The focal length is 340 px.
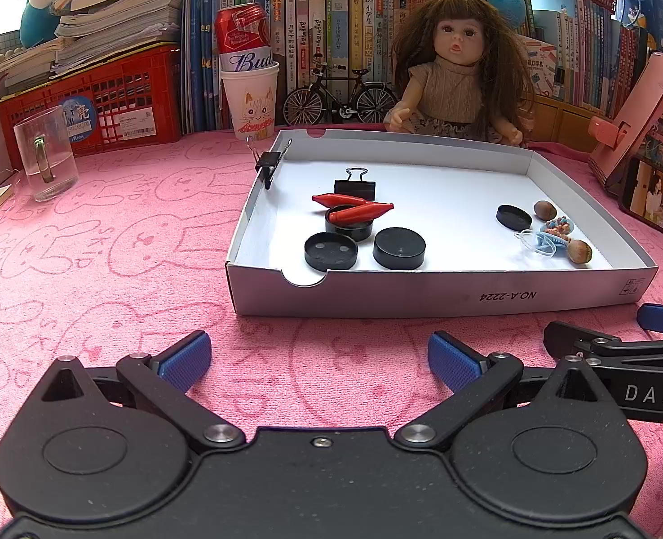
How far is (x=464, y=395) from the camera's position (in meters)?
0.074

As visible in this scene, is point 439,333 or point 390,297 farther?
point 390,297

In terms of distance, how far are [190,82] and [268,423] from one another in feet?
1.527

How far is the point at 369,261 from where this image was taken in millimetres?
211

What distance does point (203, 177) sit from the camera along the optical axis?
1.035ft

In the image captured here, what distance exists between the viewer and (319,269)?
0.201 meters

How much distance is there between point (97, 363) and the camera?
0.139m

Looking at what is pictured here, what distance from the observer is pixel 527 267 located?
0.212 metres

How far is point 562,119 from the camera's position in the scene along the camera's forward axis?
1.449ft

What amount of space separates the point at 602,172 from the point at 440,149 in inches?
10.67

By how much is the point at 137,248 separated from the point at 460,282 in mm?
216

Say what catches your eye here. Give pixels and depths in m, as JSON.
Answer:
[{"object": "white box", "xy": [414, 293], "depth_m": 0.160}]

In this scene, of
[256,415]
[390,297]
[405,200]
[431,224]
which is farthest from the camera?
[405,200]

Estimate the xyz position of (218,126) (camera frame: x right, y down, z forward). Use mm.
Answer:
(-166, -209, 443)

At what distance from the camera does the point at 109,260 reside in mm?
206

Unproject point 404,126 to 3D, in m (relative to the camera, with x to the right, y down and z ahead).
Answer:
(0.092, -0.176, 0.380)

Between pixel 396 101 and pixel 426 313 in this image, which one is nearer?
pixel 426 313

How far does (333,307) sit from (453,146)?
262 mm
